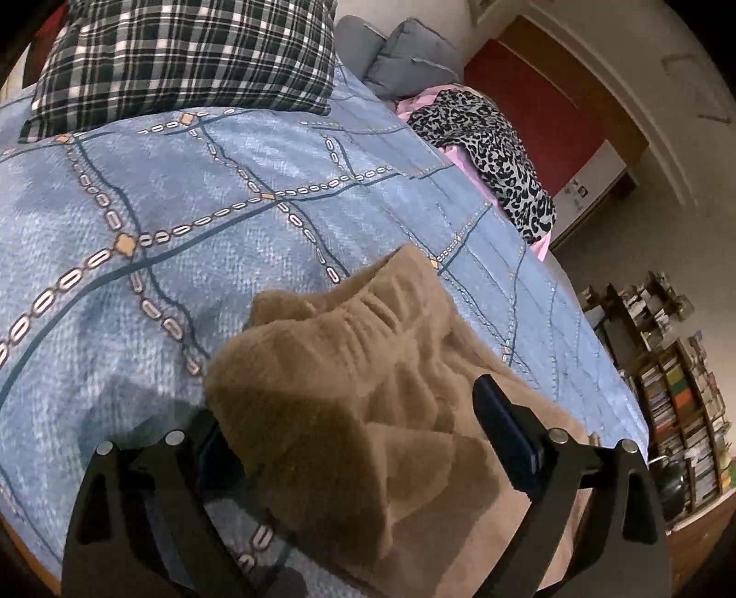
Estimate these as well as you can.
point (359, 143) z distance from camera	39.8 cm
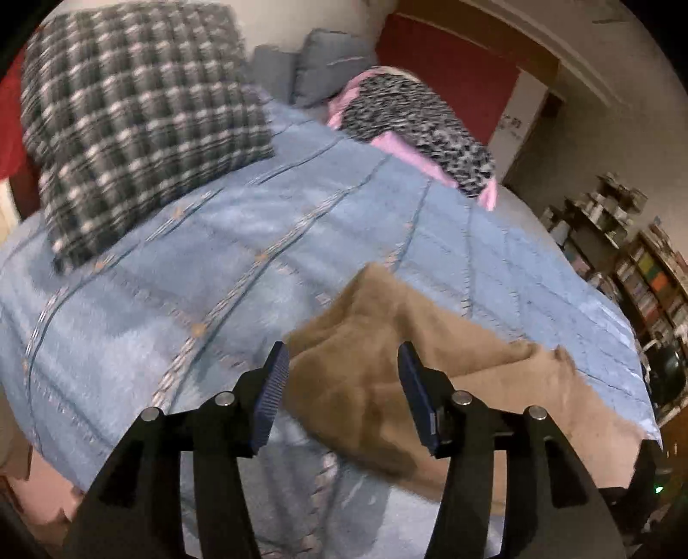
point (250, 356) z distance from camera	19.2 cm
